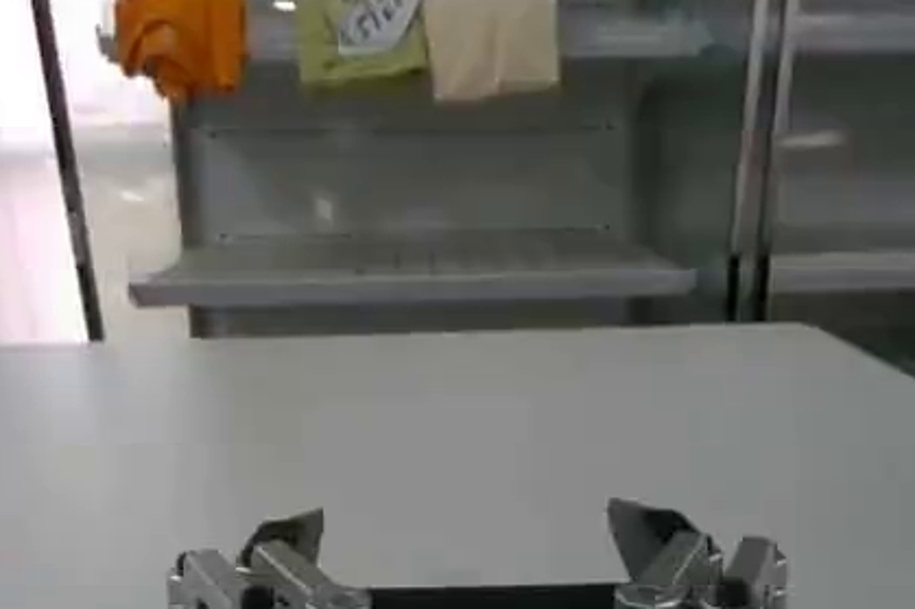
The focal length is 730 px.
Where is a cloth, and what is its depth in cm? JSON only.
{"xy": [492, 22], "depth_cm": 104.4}
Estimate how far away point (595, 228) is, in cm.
150.0
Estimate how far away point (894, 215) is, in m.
1.491
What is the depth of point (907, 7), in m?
1.383
